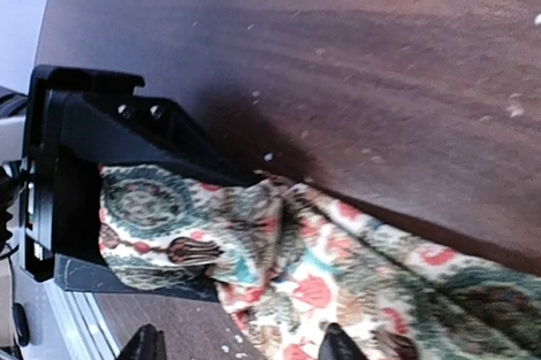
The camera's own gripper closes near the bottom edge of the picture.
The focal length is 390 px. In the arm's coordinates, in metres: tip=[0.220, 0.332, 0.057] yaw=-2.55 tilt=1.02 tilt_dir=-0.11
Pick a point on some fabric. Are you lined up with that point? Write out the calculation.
Fabric: pixel (470, 335)
Going straight down, the gripper lands at: (331, 313)
Error right in the image ≈ 0.046 m
Error up in the image ≈ -0.001 m
Image right, in the arm's axes = (cos(yaw), sin(yaw)) = (cos(-2.55), sin(-2.55)) = (-0.830, -0.558)
Image up, in the arm's axes = (-sin(yaw), cos(yaw)) = (0.558, -0.830)
Move = error right * image right + error up * image up = 0.046 * (-0.830, -0.558) + (-0.001) * (0.558, -0.830) = (-0.039, -0.025) m
New position = tip + move = (0.220, 0.332) + (-0.039, -0.025) = (0.181, 0.307) m
Distance to move = sqrt((-0.039)^2 + (-0.025)^2) = 0.046 m
Lined up (within 0.02 m)? 0.046 >= 0.02, so no
